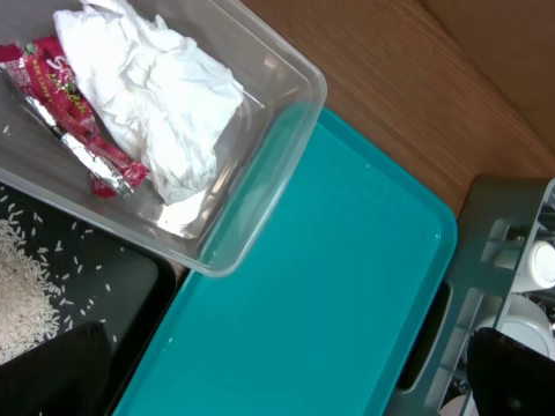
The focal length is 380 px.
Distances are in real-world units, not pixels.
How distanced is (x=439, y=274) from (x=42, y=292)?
448 millimetres

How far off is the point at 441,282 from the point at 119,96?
0.434 meters

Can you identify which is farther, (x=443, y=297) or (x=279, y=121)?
(x=443, y=297)

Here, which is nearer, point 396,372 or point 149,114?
point 149,114

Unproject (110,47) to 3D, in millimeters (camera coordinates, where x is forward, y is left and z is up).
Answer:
(294, 129, 124)

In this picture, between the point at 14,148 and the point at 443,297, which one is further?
the point at 443,297

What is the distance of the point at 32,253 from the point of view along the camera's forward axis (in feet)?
1.037

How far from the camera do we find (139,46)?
30.4cm

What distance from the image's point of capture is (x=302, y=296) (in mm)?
423

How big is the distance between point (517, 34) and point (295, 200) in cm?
34.3

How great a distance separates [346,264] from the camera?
0.445 meters

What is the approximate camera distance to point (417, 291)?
1.614 ft

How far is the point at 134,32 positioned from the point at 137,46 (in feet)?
0.035

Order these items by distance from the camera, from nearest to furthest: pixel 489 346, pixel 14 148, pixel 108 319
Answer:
pixel 489 346 < pixel 14 148 < pixel 108 319

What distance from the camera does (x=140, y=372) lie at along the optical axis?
35.4 centimetres

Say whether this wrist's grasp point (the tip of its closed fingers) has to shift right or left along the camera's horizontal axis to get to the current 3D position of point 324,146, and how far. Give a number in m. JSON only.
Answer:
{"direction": "right", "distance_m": 0.051}

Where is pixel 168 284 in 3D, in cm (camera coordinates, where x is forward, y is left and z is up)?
(36.1, 10.4, -7.3)

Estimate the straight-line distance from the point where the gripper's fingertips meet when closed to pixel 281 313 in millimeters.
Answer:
330

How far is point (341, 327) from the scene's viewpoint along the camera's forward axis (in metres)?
0.447

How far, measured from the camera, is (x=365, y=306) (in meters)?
0.460

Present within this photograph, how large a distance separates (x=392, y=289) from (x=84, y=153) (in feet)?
1.235

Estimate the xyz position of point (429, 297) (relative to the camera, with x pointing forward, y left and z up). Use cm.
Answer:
(48.7, -20.1, -11.8)

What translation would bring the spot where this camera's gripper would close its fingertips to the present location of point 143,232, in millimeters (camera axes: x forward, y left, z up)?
(240, 120, 12)

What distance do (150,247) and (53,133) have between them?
4.32 inches

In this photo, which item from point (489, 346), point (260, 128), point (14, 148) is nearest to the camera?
point (489, 346)

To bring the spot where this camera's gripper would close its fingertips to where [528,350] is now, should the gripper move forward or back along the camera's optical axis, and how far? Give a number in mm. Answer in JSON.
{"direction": "back", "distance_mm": 20}

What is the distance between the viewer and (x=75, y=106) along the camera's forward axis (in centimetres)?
29.6
